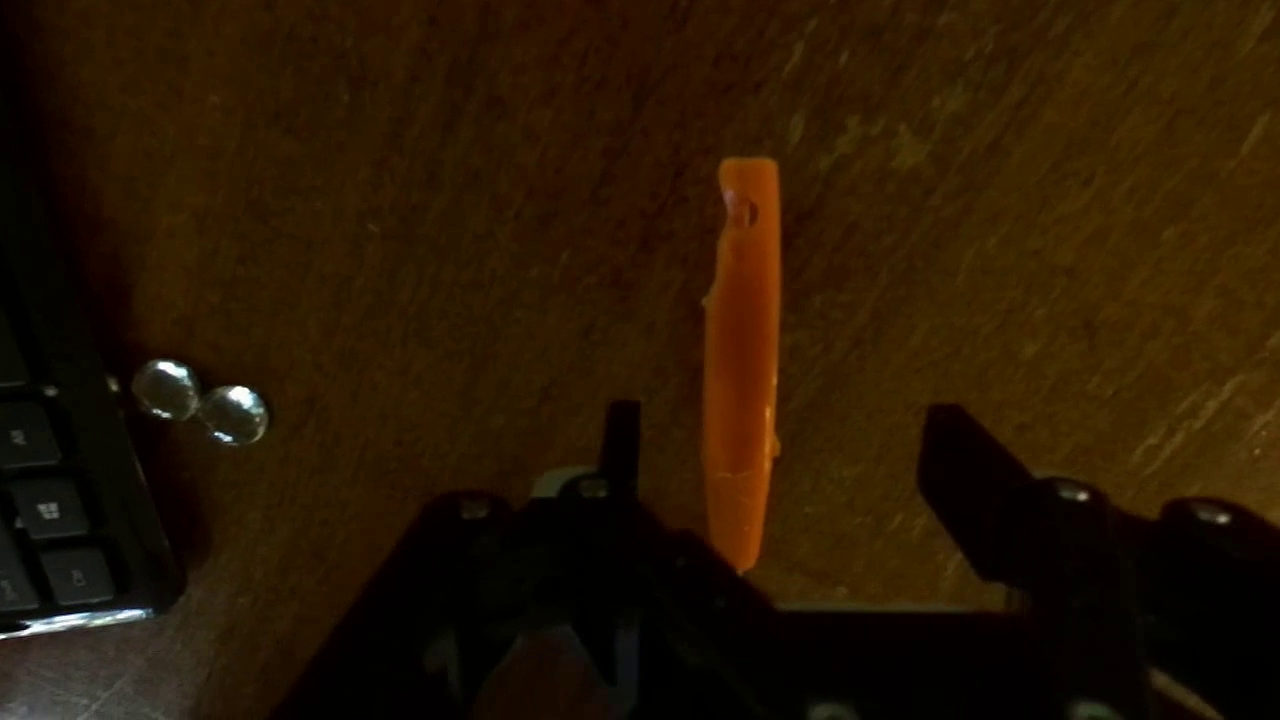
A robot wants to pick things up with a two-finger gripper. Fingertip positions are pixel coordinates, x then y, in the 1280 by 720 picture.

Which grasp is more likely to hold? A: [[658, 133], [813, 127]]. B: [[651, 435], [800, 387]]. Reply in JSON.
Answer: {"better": "B", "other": "off_balance"}

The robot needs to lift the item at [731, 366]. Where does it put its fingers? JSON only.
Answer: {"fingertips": [[656, 340], [799, 339]]}

